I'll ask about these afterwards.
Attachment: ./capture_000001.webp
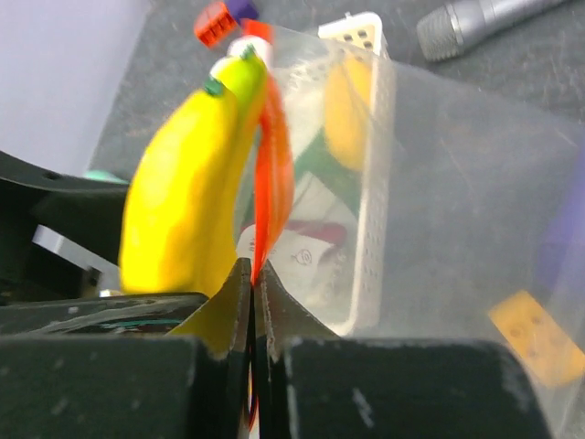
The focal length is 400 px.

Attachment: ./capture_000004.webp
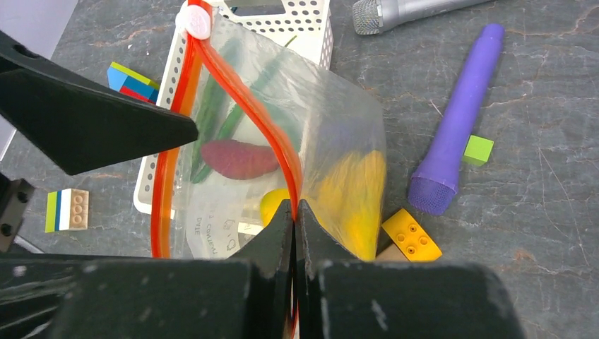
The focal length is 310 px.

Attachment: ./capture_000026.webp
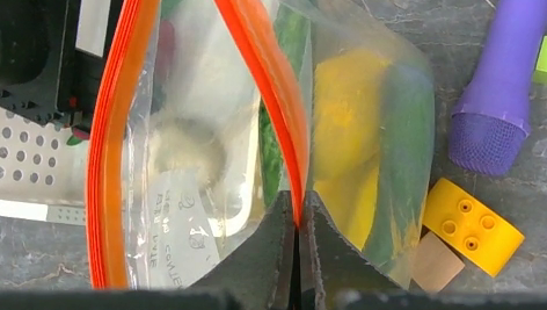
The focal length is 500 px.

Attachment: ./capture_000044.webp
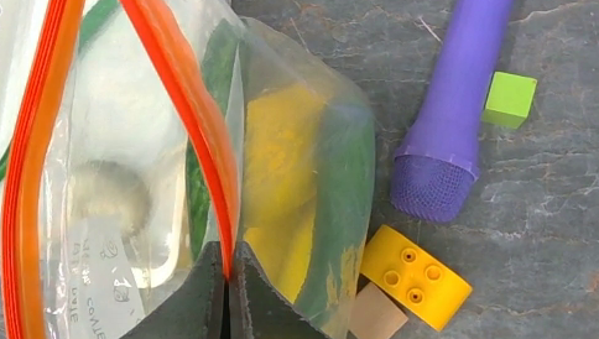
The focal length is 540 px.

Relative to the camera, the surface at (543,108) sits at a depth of 14.1in.
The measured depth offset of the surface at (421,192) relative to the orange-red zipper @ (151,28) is 7.8in.
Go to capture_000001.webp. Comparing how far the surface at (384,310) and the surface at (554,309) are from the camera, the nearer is the surface at (554,309).
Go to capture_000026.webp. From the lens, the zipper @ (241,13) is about 4.8in away.
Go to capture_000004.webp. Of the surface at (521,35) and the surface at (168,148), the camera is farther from the surface at (521,35).
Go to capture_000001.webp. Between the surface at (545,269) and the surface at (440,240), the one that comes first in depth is the surface at (545,269).
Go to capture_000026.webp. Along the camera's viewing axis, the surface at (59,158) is 16.8in out.
